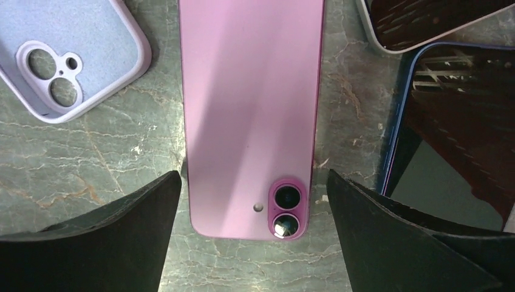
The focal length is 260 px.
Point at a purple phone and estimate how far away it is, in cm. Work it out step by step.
Pixel: (251, 39)
Endpoints: (185, 120), (315, 120)
Span in pixels = 315 − 185 = 130 px
True span ≈ 6.9 cm
Depth = focal length × true span / span in pixels = 260 × 6.9 / 130 = 13.8 cm
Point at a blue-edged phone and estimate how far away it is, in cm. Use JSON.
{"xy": [449, 158], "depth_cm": 13.7}
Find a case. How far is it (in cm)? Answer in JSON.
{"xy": [88, 31], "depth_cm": 13.8}
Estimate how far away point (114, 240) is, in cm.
8.0
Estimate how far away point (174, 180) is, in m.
0.139
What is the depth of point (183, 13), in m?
0.124
